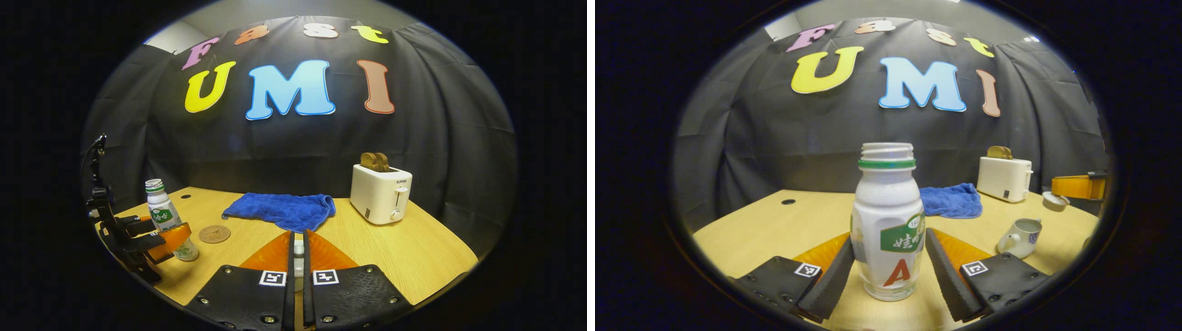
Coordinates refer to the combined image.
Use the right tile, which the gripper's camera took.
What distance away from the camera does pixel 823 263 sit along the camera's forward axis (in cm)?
7.7

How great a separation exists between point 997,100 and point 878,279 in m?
0.949

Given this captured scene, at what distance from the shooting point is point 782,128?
47.3 centimetres

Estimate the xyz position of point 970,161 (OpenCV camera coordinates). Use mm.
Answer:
(365, -37, 585)

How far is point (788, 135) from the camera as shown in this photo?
485mm

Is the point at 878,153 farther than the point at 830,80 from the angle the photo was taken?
No

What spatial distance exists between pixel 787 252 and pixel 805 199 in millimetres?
333

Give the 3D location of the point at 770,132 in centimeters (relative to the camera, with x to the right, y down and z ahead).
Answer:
(-51.5, -17.6, 46.4)

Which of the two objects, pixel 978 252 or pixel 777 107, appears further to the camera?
pixel 777 107

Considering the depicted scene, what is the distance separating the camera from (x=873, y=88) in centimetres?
50.4

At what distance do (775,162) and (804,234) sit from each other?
17.17 inches

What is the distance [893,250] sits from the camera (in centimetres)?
9.0

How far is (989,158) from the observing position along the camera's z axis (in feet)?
1.698

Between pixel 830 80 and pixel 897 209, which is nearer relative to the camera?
pixel 897 209

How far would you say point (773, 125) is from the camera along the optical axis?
1.515ft

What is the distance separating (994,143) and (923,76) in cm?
50.5

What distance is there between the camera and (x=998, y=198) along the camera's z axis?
464 mm
